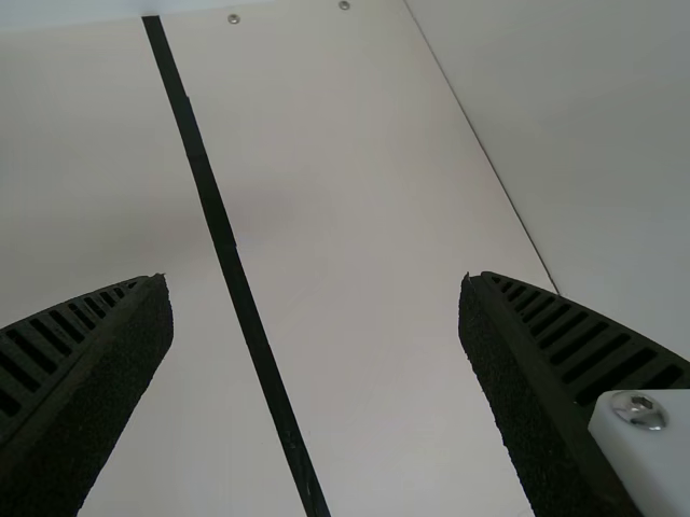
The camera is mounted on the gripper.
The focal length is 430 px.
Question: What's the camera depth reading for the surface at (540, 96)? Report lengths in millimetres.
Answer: 403 millimeters

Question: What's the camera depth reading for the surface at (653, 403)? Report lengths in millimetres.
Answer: 61 millimeters

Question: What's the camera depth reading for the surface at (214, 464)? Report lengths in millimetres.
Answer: 336 millimeters

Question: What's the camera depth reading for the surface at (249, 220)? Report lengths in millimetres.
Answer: 411 millimeters

